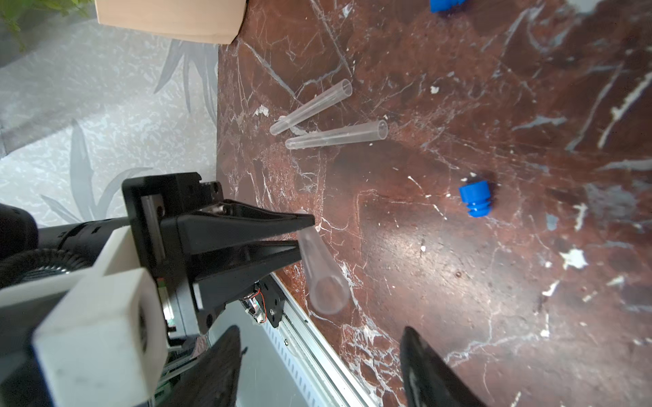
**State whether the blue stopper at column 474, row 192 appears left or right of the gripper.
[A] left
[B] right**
[B]

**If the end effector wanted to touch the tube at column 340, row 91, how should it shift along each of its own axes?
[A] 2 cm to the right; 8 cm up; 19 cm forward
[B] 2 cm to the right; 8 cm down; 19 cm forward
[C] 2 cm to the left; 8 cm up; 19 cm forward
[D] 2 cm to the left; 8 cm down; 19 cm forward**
[A]

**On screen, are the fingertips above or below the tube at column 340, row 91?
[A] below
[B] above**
[A]

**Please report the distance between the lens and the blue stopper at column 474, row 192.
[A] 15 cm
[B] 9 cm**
[A]

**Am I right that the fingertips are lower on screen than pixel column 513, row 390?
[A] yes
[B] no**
[B]

